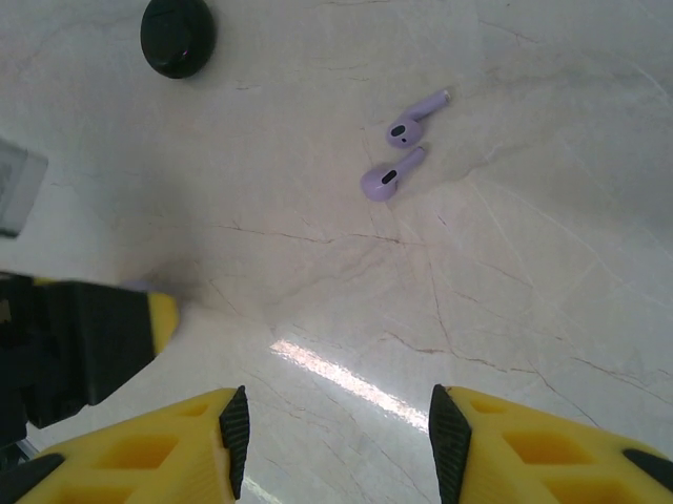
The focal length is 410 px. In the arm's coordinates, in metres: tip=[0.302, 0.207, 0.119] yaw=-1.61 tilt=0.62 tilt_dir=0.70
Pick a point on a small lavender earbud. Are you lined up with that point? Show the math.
Small lavender earbud: pixel (380, 181)
Spot straight below the gripper: (439, 324)
Offset right in the picture ≈ -0.023 m
Offset up in the picture ≈ 0.065 m
Picture right, in the arm's axes = (cos(yaw), sin(yaw)) = (cos(-1.61), sin(-1.61)) = (-0.039, -0.999)
Picture up, in the arm's axes = (-sin(yaw), cos(yaw)) = (0.999, -0.039)
Move = offset right * picture right + offset up * picture up = -0.023 * (-0.039, -0.999) + 0.065 * (0.999, -0.039) = (0.066, 0.020) m
Goal = tip + move = (0.302, 0.207) + (0.066, 0.020) = (0.368, 0.227) m
Distance to move = sqrt(0.066^2 + 0.020^2) = 0.069 m
Lined up (within 0.02 m)? 0.069 >= 0.02, so no
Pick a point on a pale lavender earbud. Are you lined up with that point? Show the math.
Pale lavender earbud: pixel (405, 131)
Spot straight below the gripper: (439, 324)
Offset right in the picture ≈ -0.010 m
Offset up in the picture ≈ 0.086 m
Picture right, in the arm's axes = (cos(yaw), sin(yaw)) = (cos(-1.61), sin(-1.61)) = (-0.039, -0.999)
Picture up, in the arm's axes = (-sin(yaw), cos(yaw)) = (0.999, -0.039)
Move = offset right * picture right + offset up * picture up = -0.010 * (-0.039, -0.999) + 0.086 * (0.999, -0.039) = (0.086, 0.007) m
Goal = tip + move = (0.302, 0.207) + (0.086, 0.007) = (0.388, 0.214) m
Distance to move = sqrt(0.086^2 + 0.007^2) = 0.086 m
Lined up (within 0.02 m)? 0.086 >= 0.02, so no
